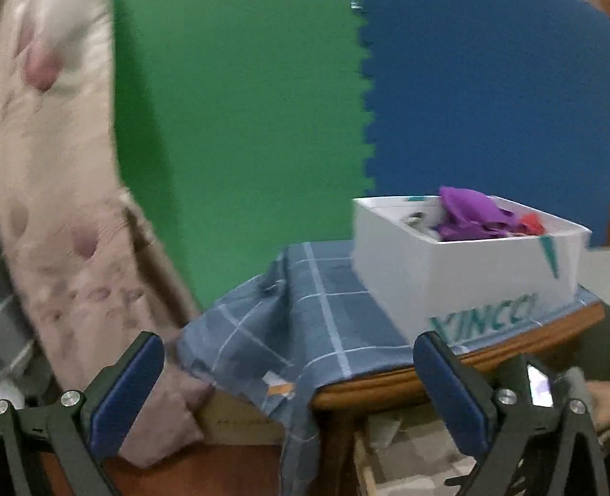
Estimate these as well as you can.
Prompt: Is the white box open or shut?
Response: The white box is open at the top.

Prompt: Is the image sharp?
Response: No, the image is somewhat soft and blurry.

Prompt: Along the viewing direction, how far away is the white box at x=460, y=267? Roughly is fine.
Response: Judging by eye, the white box at x=460, y=267 is 235 millimeters from the camera.

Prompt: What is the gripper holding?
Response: Nothing

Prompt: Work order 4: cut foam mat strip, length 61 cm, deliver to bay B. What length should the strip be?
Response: The strip should be 61 cm long.

